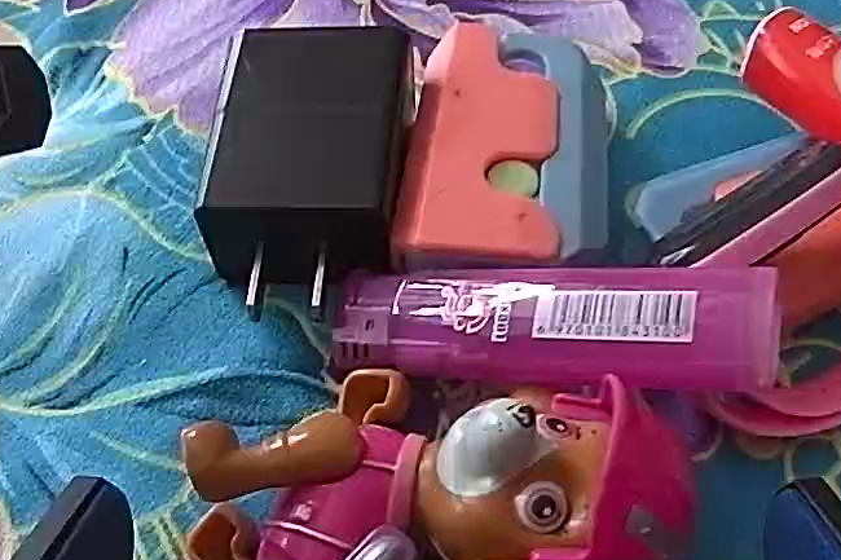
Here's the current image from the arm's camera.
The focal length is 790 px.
To bring the pink-and-brown toy dog to the horizontal middle of the image, push it to the left.
In image terms, the vertical direction the purple lighter must move to reach the pink-and-brown toy dog is down.
